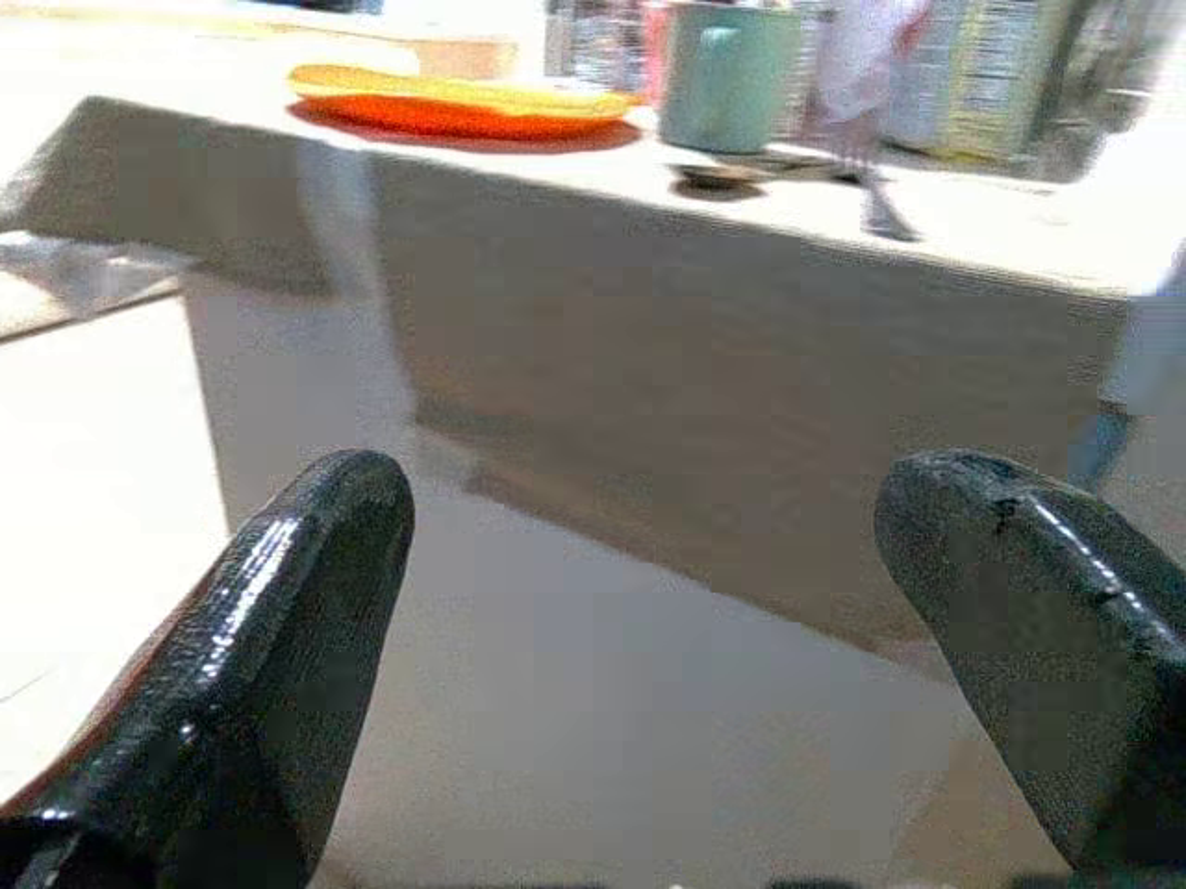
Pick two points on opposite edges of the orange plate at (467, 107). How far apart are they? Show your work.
Real size ≈ 17.1 cm
Endpoints: (294, 90), (611, 122)
Size in pixels = √((611 - 294)² + (122 - 90)²) = 319 px
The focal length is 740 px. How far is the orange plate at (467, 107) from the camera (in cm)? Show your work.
Distance from the camera = focal length × real size / size in pixels = 740 × 17.1 / 319 = 39.7 cm
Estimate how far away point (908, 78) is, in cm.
52.5
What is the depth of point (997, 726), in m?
0.082
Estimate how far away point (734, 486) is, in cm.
32.9
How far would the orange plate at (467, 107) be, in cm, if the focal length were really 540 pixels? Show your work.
Distance from the camera = focal length × real size / size in pixels = 540 × 17.1 / 319 = 28.9 cm
